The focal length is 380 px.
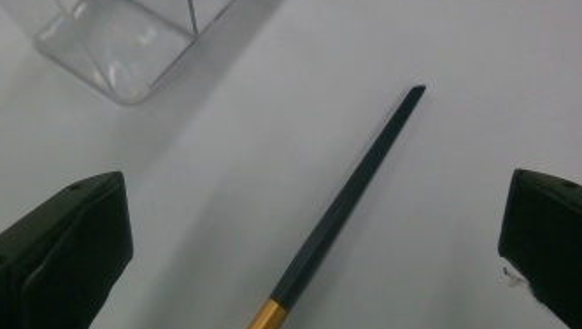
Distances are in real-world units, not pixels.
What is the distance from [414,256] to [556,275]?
2.90 inches

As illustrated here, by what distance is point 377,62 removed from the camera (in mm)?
171

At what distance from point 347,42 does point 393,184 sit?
6.9cm

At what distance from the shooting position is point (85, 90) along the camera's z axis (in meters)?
0.151

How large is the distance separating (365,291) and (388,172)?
0.153ft

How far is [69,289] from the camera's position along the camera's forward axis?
0.217 ft

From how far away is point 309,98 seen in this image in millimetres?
160

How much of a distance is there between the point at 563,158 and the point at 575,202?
0.390 feet

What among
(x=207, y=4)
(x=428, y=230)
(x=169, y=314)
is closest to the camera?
(x=169, y=314)

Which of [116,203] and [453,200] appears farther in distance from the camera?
[453,200]

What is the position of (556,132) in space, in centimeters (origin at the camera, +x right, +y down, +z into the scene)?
(11.4, -1.4, 16.7)

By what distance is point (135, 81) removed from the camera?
0.483ft

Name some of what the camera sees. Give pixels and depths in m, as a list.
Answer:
- organiser [123,28]: 0.156 m

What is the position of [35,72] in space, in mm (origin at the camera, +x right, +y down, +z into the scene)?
(-105, -38, 152)

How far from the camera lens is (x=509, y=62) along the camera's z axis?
0.178 meters

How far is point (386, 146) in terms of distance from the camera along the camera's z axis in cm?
15.3

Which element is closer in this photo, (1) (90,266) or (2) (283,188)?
(1) (90,266)

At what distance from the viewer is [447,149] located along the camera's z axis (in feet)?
0.518
